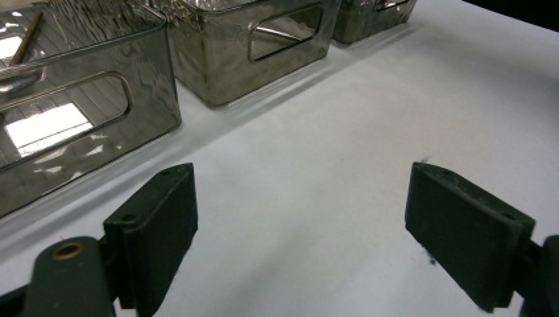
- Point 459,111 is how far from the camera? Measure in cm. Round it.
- about 27 centimetres
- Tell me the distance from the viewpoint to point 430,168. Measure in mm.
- about 88 millimetres
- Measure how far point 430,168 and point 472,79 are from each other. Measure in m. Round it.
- about 0.29 metres
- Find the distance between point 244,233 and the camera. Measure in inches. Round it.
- about 6 inches
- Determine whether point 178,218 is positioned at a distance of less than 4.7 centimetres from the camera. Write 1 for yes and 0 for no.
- 0
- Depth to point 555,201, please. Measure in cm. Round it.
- about 20 centimetres
